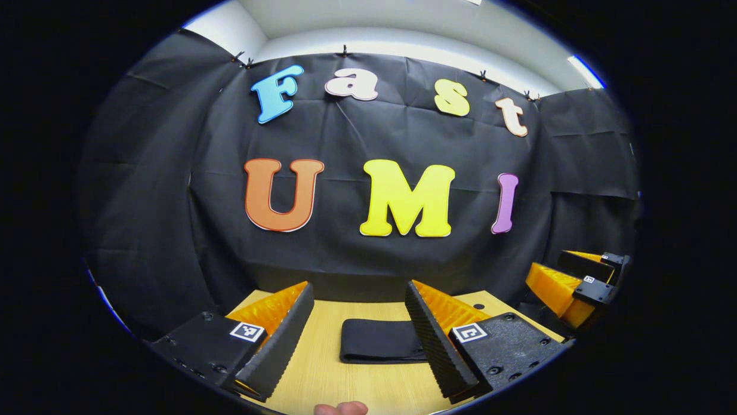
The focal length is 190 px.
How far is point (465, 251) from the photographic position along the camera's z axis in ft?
2.26

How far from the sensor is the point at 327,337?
0.45 m

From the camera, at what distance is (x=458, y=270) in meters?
0.70

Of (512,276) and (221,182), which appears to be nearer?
(221,182)

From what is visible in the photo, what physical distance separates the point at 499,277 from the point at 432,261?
1.488 feet

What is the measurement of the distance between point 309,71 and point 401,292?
1147mm

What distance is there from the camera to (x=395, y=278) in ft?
2.20

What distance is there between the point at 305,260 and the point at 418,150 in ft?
2.01

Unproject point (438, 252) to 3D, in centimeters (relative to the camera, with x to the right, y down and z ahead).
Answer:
(26.8, 19.2, 67.3)

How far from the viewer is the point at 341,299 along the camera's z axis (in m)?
0.68

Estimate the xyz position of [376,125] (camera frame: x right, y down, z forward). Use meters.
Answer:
(0.030, -0.346, 0.647)

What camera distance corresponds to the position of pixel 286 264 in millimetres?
620

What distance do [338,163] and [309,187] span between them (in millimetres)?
140

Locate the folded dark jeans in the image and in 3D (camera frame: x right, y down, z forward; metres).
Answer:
(381, 347), at (0.041, 0.463, 0.413)

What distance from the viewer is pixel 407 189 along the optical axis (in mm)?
664

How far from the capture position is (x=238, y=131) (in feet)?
1.94
